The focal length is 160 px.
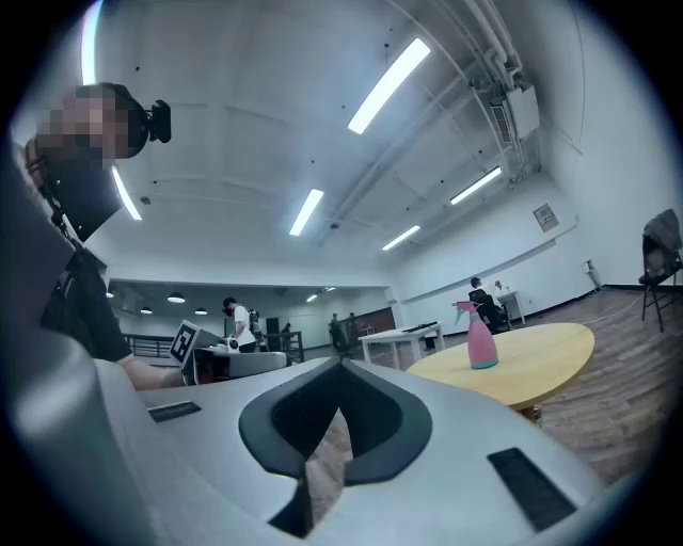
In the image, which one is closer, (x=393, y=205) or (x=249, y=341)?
(x=249, y=341)

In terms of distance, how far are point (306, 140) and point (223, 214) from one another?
287.9 cm

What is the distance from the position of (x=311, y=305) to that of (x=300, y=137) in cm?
570.4

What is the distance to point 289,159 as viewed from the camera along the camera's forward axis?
9.172 feet

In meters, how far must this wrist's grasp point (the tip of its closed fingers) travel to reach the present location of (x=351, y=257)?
6.372

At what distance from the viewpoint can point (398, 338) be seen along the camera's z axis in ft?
5.637

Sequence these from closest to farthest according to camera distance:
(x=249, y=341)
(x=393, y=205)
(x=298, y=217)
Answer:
1. (x=249, y=341)
2. (x=298, y=217)
3. (x=393, y=205)

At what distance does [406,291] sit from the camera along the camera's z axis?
663.7 cm

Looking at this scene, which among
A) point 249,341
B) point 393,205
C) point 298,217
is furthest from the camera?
point 393,205

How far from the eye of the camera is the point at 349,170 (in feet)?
10.733

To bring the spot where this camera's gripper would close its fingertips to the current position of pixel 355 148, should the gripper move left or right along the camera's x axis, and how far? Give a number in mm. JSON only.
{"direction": "right", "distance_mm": 325}

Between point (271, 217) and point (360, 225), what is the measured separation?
8.770 feet

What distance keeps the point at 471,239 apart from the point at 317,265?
527.4cm

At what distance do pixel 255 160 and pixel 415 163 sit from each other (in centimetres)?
348.8

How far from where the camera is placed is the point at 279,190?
11.288 feet

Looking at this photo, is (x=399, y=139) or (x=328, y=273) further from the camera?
(x=328, y=273)

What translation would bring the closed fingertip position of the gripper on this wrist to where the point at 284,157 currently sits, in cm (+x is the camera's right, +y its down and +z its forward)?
(-111.6, -238.9, 261.0)

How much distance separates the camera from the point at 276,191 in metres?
3.454

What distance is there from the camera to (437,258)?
5441 mm

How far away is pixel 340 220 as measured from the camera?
4.610m

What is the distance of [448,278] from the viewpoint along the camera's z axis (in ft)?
16.545

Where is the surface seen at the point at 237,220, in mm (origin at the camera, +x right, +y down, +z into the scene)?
(-2871, -1485, 3914)

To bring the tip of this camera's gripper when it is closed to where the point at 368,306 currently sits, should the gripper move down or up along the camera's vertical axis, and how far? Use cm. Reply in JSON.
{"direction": "down", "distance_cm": 155.5}

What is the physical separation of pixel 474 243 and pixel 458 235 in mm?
642

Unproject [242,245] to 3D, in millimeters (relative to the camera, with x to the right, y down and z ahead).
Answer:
(-2798, -790, 4160)

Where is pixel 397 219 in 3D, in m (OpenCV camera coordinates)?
(1.913, -1.814, 5.043)

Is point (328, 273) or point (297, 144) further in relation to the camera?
point (328, 273)
